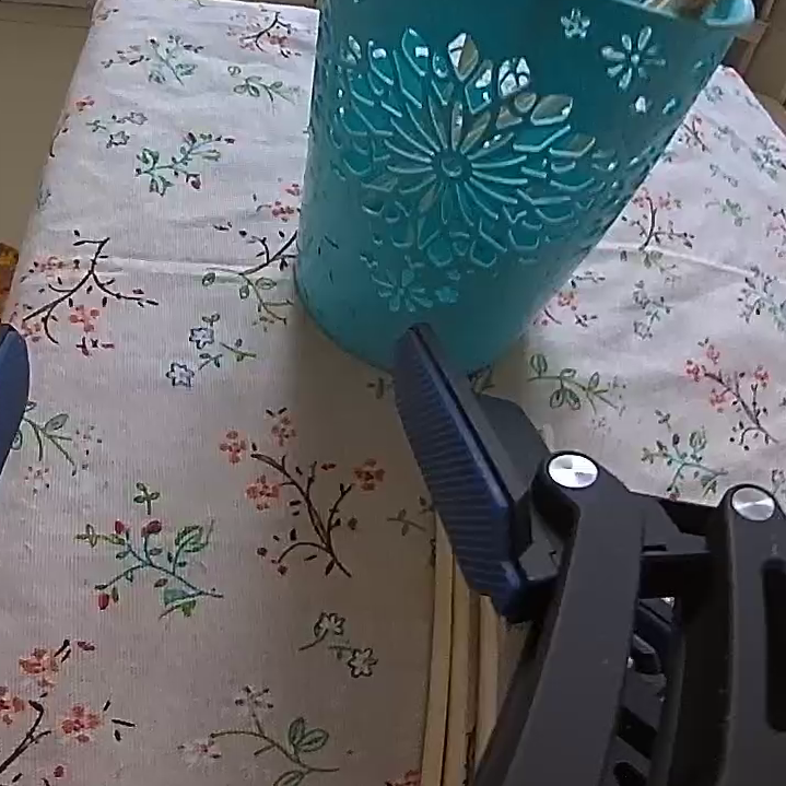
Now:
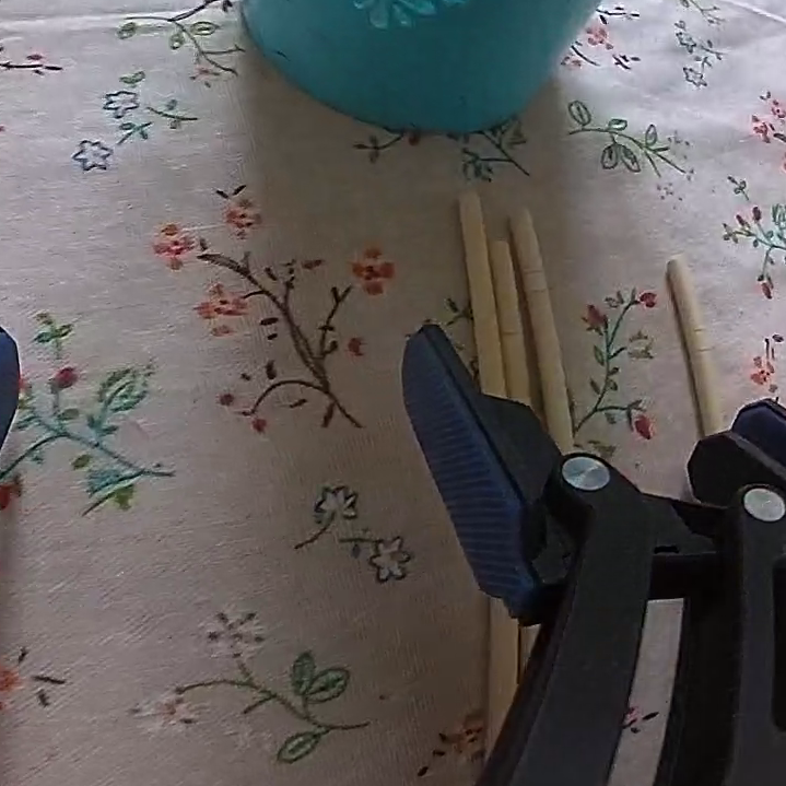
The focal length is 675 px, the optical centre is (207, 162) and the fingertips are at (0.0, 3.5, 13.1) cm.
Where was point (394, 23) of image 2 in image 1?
[404, 309]
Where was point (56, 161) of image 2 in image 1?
[152, 376]
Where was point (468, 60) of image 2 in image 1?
[456, 330]
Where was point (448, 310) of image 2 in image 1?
[419, 505]
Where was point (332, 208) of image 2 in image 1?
[346, 429]
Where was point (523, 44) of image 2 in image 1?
[499, 319]
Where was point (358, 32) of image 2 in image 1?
[378, 310]
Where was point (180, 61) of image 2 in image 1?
[246, 309]
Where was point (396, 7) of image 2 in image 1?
[406, 299]
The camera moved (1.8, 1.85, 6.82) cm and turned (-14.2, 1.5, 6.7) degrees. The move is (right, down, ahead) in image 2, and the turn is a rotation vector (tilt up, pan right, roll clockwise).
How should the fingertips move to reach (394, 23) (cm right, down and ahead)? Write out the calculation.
Match in image 1: (404, 309)
Lens distortion: too large to triangulate
Depth ≈ 14.4 cm
Right of the camera ≈ 4.2 cm
Down from the camera ≈ -3.1 cm
From the fingertips = (right, down, depth) - fingertips = (4.2, -3.1, 14.4) - (0.0, 3.5, 13.1) = (4.2, -6.6, 1.3) cm
Would the fingertips close on that exact spot? no
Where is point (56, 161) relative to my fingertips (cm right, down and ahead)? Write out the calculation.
Match in image 1: (152, 376)
Lens distortion: small
Without the rotation = (152, 376) rotated by (14.2, -1.5, -6.7) degrees = (152, 208)
Shift in x = 152 - 56 = 96 px
Pixels from centre = 152 - 207 = -55 px
Depth = (focal length * move right - pixels from centre * move ahead) / shift = (675 * 1.8 - (-55) * 6.82) / 96 = (1215 - (-375.1)) / 96 = 1590.1 / 96 = 16.6 cm
Right of the camera = (x - centre x) * depth / focal length = (56 - 207) * 16.6 / 675 = -3.7 cm
Down from the camera = (y - centre y) * depth / focal length = (161 - 162) * 16.6 / 675 = 0.0 cm
From the fingertips = (right, down, depth) - fingertips = (-3.7, 0.0, 16.6) - (0.0, 3.5, 13.1) = (-3.7, -3.5, 3.5) cm
Would the fingertips close on that exact spot? no
